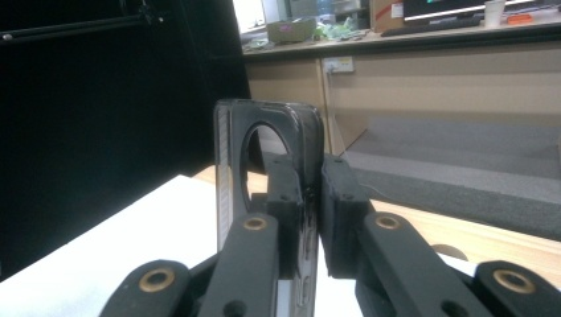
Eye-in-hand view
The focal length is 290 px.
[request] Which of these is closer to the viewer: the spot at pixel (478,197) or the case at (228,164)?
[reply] case at (228,164)
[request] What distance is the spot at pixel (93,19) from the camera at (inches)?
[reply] 45.8
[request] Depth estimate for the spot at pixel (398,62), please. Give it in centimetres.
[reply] 144.5
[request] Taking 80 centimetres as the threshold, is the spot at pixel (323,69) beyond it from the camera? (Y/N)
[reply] Y.
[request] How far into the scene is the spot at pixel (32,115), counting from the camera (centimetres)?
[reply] 103.5
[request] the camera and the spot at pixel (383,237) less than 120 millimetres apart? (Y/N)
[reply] Y.
